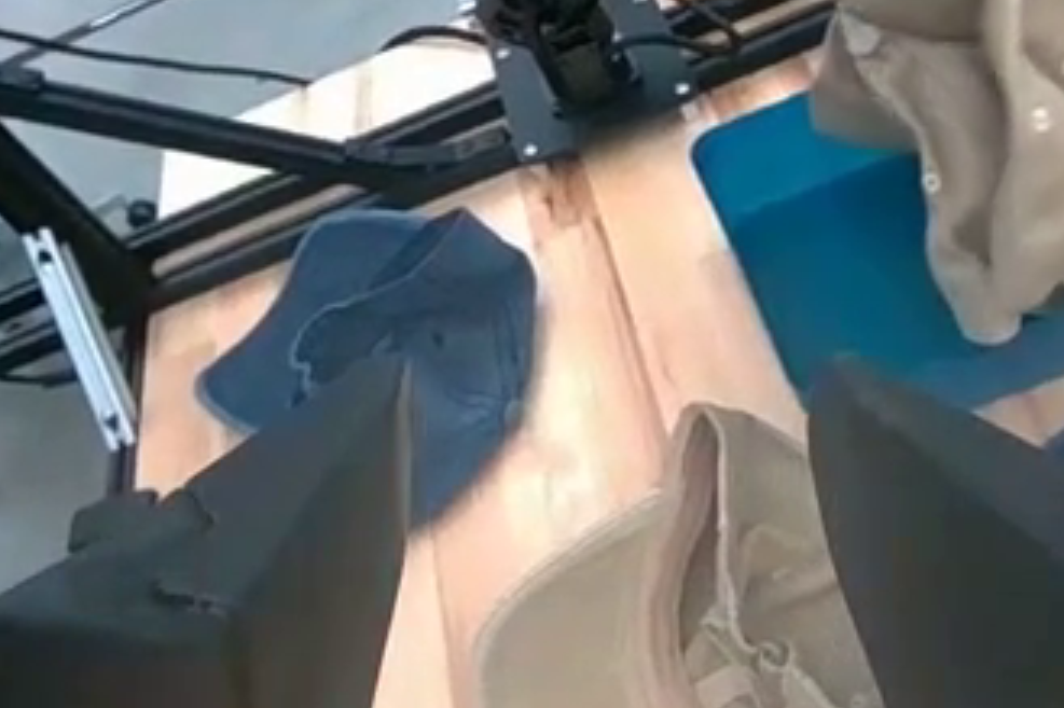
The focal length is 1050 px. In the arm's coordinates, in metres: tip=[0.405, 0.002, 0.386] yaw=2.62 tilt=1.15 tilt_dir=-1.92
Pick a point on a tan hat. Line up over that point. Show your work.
Tan hat: pixel (677, 683)
Going straight down, the gripper lands: below the image
Offset right in the image ≈ -0.086 m
Offset up in the image ≈ 0.110 m
Image right, in the arm's axes = (cos(yaw), sin(yaw)) = (cos(2.62), sin(2.62)) = (-0.867, 0.498)
Image up, in the arm's axes = (-sin(yaw), cos(yaw)) = (-0.498, -0.867)
Move = offset right * image right + offset up * image up = -0.086 * (-0.867, 0.498) + 0.110 * (-0.498, -0.867) = (0.020, -0.138) m
New position = tip + move = (0.405, 0.002) + (0.020, -0.138) = (0.425, -0.136) m
Distance to move = sqrt(0.020^2 + (-0.138)^2) = 0.139 m
Lined up before the move (within 0.02 m)? 0.139 >= 0.02, so no
